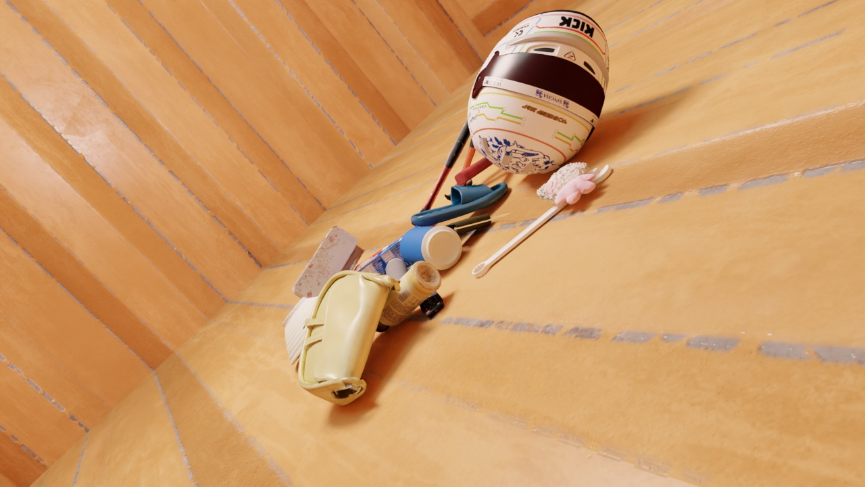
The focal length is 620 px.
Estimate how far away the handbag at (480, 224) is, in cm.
111.1
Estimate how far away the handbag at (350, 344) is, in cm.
97.8
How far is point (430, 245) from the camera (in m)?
1.131
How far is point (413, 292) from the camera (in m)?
1.015
